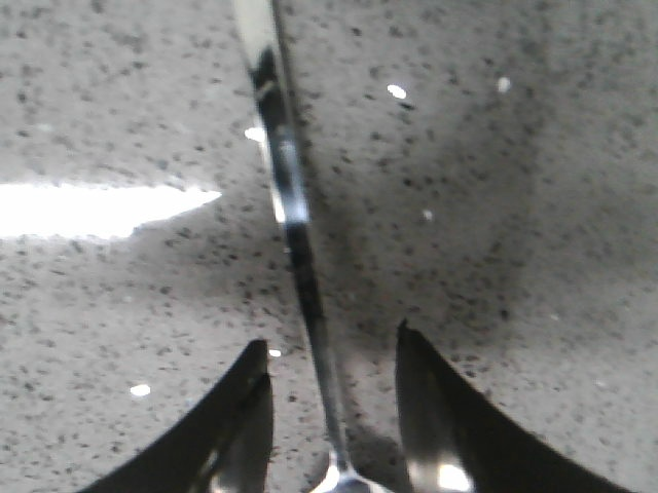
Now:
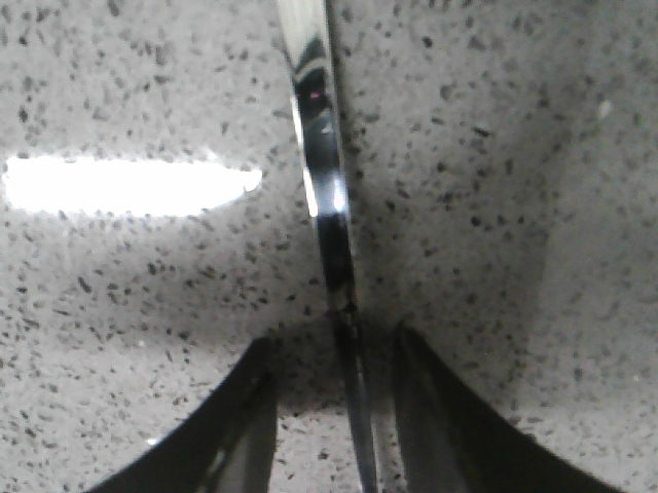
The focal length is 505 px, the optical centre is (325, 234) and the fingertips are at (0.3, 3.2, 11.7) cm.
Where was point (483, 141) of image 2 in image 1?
[408, 113]
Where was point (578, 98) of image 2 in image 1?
[481, 76]
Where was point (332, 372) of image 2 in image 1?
[295, 320]
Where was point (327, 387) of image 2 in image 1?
[291, 334]
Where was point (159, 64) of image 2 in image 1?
[136, 52]
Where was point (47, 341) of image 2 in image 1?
[45, 299]
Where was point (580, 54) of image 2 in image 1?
[479, 40]
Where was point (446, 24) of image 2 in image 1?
[370, 16]
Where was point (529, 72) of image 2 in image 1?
[440, 55]
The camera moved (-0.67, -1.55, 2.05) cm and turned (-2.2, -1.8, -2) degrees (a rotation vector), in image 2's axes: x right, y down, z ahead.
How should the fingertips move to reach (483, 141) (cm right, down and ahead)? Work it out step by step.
Same point in image 1: (408, 113)
Lens distortion: small
Without the rotation = (408, 113) rotated by (2.2, 1.8, 2) degrees = (430, 95)
Parallax in x = 430 - 483 = -53 px
Pixels from centre = 430 - 325 = 105 px
Depth = (focal length * move right - pixels from centre * move ahead) / parallax = (505 * (-0.67) - 105 * 2.05) / (-53) = (-338.35 - 215.25) / (-53) = -553.6 / (-53) = 10.4 cm
Right of the camera = (x - centre x) * depth / focal length = (483 - 325) * 10.4 / 505 = 3.3 cm
Down from the camera = (y - centre y) * depth / focal length = (141 - 234) * 10.4 / 505 = -1.9 cm
Offset = (right, down, depth) - fingertips = (3.3, -1.9, 10.4) - (0.3, 3.2, 11.7) = (3.0, -5.1, -1.3) cm
Between the fingers? no
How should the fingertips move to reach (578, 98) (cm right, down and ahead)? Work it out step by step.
Same point in image 1: (481, 76)
Lens distortion: small
Without the rotation = (481, 76) rotated by (2.2, 1.8, 2) degrees = (507, 59)
Parallax in x = 507 - 578 = -71 px
Pixels from centre = 507 - 325 = 182 px
Depth = (focal length * move right - pixels from centre * move ahead) / parallax = (505 * (-0.67) - 182 * 2.05) / (-71) = (-338.35 - 373.1) / (-71) = -711.45 / (-71) = 10.0 cm
Right of the camera = (x - centre x) * depth / focal length = (578 - 325) * 10.0 / 505 = 5.0 cm
Down from the camera = (y - centre y) * depth / focal length = (98 - 234) * 10.0 / 505 = -2.7 cm
Offset = (right, down, depth) - fingertips = (5.0, -2.7, 10.0) - (0.3, 3.2, 11.7) = (4.7, -5.9, -1.7) cm
Between the fingers? no
